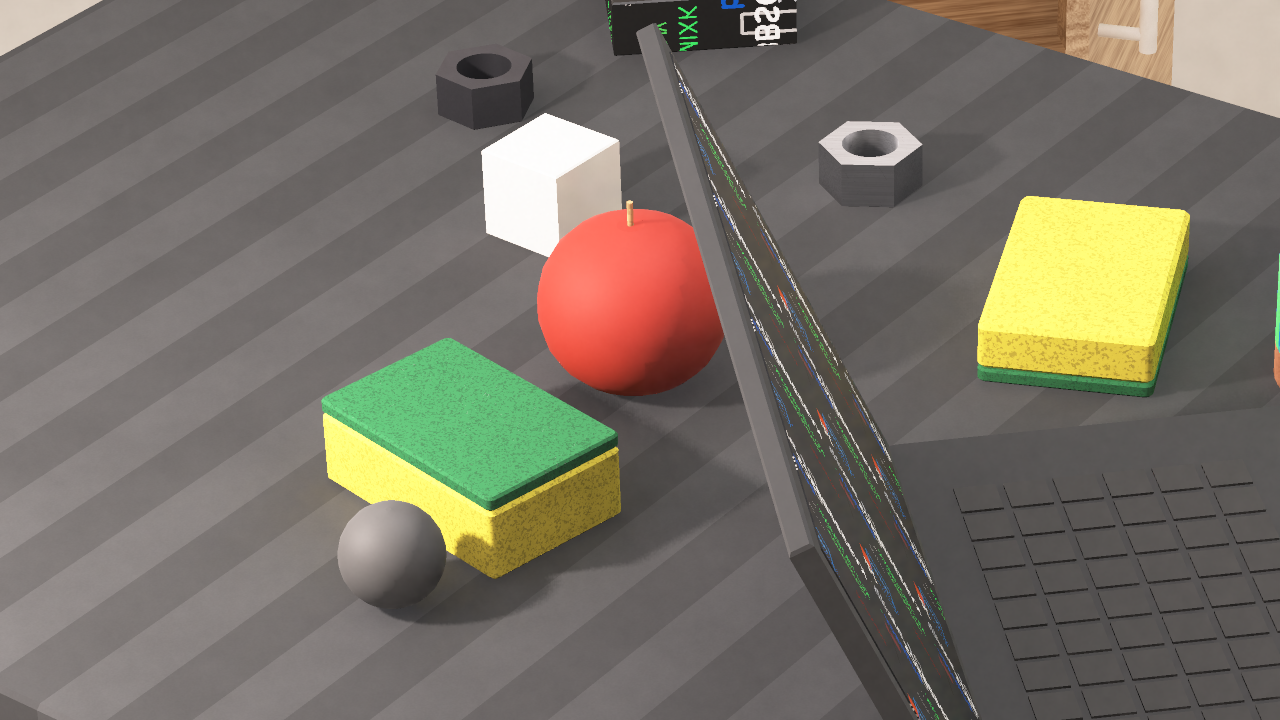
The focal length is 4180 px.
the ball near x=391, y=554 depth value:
1.51 m
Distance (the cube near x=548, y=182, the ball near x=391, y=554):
0.27 m
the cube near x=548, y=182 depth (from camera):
1.73 m
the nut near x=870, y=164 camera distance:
1.77 m
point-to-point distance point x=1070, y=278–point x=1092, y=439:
0.10 m
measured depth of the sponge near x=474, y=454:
1.55 m
